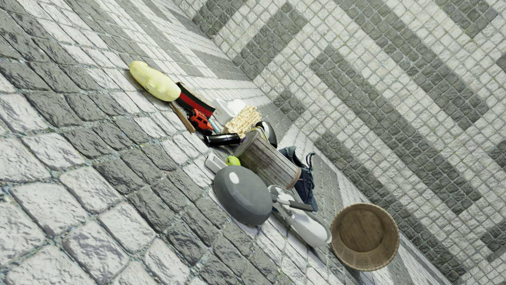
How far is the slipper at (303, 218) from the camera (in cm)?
109.5
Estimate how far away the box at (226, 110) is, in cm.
145.8
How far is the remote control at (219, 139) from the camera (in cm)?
115.6
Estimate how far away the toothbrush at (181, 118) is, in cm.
110.0
